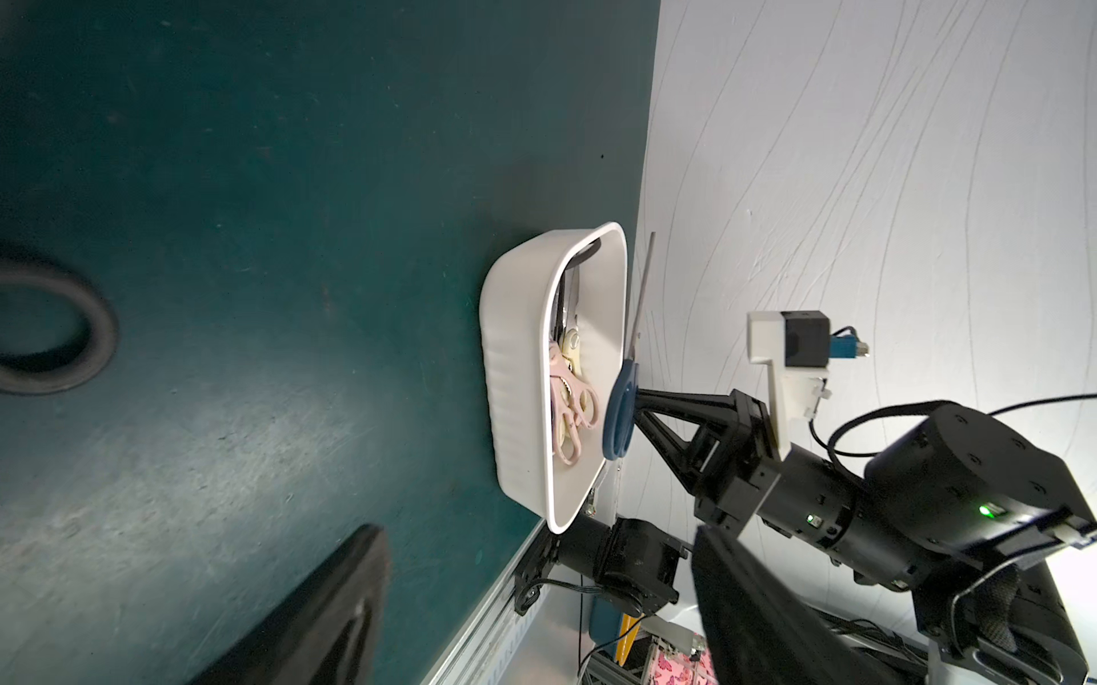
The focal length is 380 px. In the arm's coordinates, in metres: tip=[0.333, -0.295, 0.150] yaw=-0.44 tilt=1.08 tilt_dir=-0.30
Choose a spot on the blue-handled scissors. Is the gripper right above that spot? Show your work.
Blue-handled scissors: pixel (618, 415)
Spot straight below the gripper: (245, 404)
Error right in the image ~ 0.183 m
Error up in the image ~ -0.073 m
Image right, in the arm's axes = (cos(yaw), sin(yaw)) = (cos(-0.44), sin(-0.44)) = (0.905, -0.426)
Image up, in the arm's axes = (-sin(yaw), cos(yaw)) = (0.426, 0.905)
Move = error right * image right + error up * image up = 0.183 * (0.905, -0.426) + (-0.073) * (0.426, 0.905) = (0.135, -0.144) m
Target = tip + move = (0.333, -0.295) + (0.135, -0.144) = (0.468, -0.439) m
Length of the move = sqrt(0.135**2 + (-0.144)**2) = 0.197 m
Lined up (within 0.02 m)? 0.197 >= 0.02, so no
